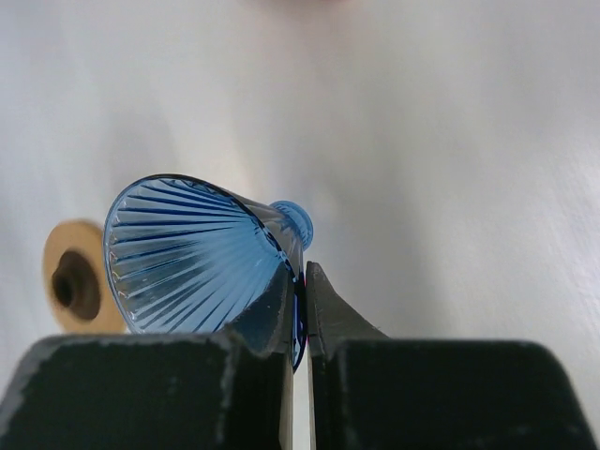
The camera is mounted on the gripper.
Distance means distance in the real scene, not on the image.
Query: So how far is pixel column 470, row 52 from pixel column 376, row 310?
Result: about 20.6 cm
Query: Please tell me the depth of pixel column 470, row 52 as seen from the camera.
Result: about 25.0 cm
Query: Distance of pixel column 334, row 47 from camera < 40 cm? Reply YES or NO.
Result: YES
